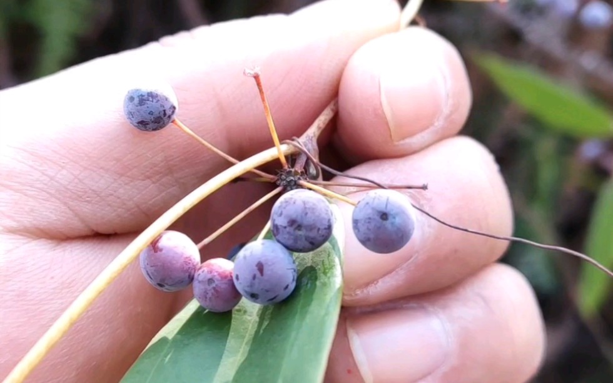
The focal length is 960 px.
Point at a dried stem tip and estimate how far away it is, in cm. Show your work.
Pixel: (267, 112)
Edges: (253, 68), (286, 168)
Apparent size = √((286 - 253)² + (168 - 68)²) = 105 px
Real size ≈ 1.4 cm
Distance = focal length · real size / apparent size = 960 · 1.4 / 105 = 12.8 cm
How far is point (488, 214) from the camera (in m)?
0.174
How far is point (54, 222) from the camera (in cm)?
15.5
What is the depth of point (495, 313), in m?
0.179
